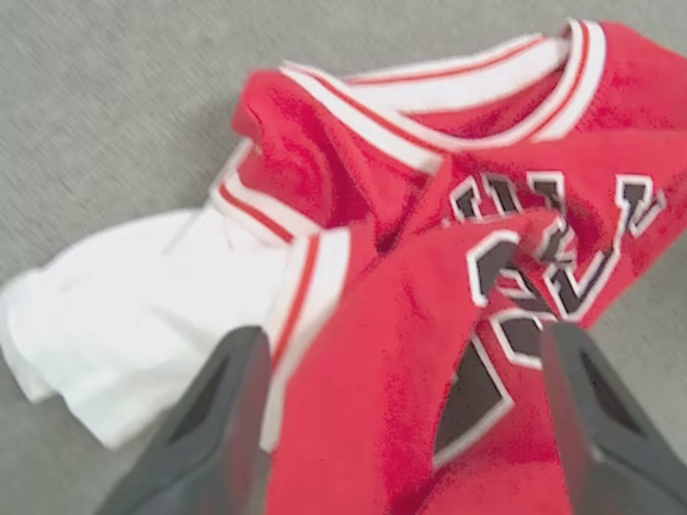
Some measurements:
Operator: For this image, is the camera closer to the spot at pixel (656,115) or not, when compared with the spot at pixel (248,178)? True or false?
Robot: False
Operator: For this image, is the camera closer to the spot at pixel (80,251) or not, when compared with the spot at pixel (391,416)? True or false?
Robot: False
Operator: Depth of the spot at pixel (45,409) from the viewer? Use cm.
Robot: Roughly 23.1 cm
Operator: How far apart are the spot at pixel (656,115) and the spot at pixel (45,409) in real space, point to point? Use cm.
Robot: Roughly 25.5 cm
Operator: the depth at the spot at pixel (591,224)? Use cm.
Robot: Roughly 24.1 cm
